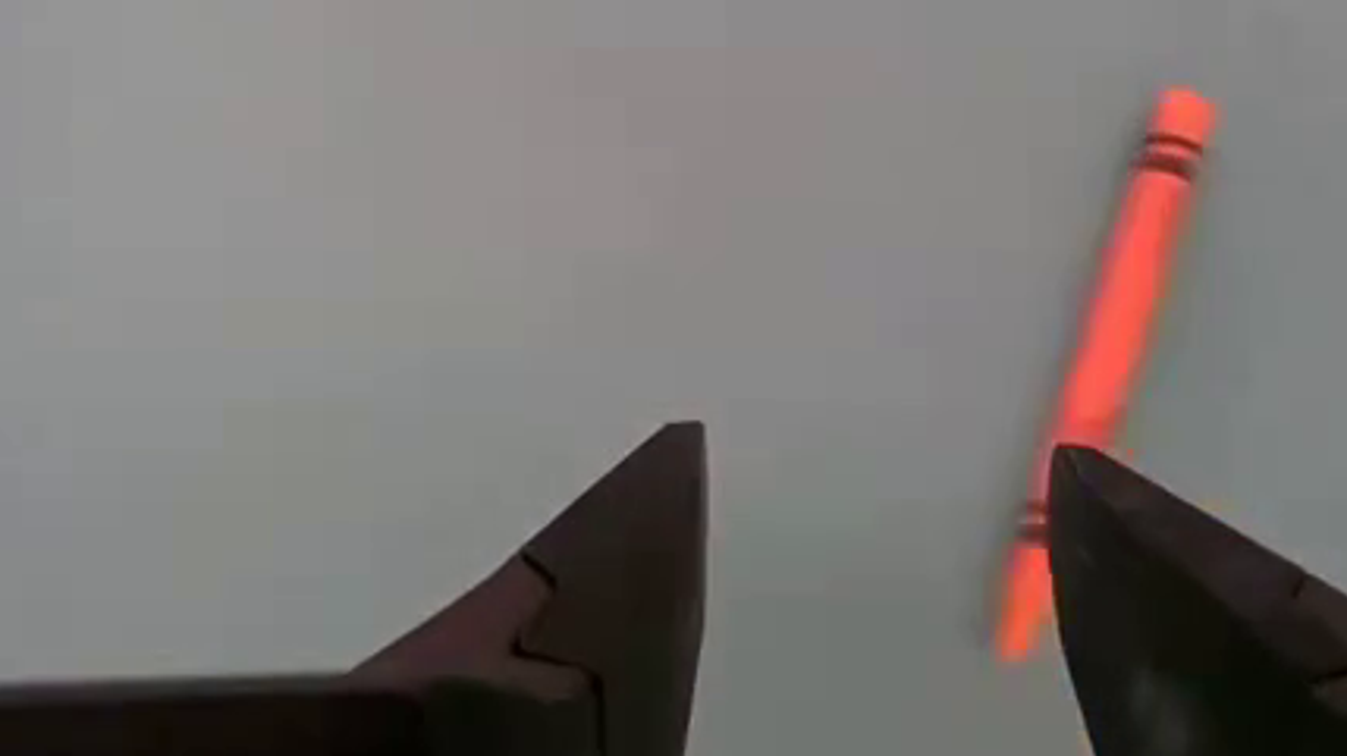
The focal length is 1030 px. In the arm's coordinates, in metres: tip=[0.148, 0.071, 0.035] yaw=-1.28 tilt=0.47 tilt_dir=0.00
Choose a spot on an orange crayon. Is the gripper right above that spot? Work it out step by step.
Orange crayon: at (1106, 359)
Spot straight below the gripper: (835, 469)
Error right in the picture ≈ 0.037 m
Error up in the picture ≈ 0.015 m
Picture right, in the arm's axes = (cos(yaw), sin(yaw)) = (cos(-1.28), sin(-1.28)) = (0.287, -0.958)
Picture up, in the arm's axes = (-sin(yaw), cos(yaw)) = (0.958, 0.287)
Move = error right × picture right + error up × picture up = 0.037 × (0.287, -0.958) + 0.015 × (0.958, 0.287) = (0.025, -0.031) m
Target = tip + move = (0.148, 0.071) + (0.025, -0.031) = (0.173, 0.040) m
Distance to move = √(0.025² + (-0.031)²) = 0.040 m
Lined up (within 0.02 m)? 0.040 ≥ 0.02, so no
